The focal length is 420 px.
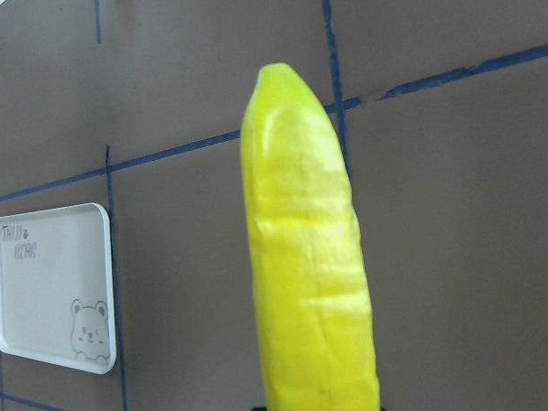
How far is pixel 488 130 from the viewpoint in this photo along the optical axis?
361 mm

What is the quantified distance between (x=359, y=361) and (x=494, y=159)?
306mm

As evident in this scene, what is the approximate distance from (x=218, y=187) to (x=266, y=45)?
0.181 meters

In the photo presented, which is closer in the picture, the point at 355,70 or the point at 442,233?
the point at 442,233

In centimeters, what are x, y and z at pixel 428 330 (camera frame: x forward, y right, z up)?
(38.8, 14.4, -11.7)

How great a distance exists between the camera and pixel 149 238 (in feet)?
1.988

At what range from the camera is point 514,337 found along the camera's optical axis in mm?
348

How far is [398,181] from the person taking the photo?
405 millimetres

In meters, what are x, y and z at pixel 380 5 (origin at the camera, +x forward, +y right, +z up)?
(0.418, 0.107, 0.201)

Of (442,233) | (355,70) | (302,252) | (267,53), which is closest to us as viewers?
(302,252)

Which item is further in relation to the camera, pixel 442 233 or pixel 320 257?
pixel 442 233

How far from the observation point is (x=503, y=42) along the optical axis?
356 mm

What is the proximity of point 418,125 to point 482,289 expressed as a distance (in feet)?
0.526

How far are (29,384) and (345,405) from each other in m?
0.877

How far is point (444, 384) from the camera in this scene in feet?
1.242

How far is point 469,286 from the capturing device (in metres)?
0.368

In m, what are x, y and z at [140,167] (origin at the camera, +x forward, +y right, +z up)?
(0.619, -0.197, 0.056)

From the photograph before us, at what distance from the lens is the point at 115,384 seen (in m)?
0.647

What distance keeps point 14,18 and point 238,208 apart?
2.241ft

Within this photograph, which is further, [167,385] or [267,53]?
[167,385]

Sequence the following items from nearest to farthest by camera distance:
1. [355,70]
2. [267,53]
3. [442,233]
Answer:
[442,233], [355,70], [267,53]

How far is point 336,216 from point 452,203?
11.48 inches

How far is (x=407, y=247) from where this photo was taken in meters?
0.399
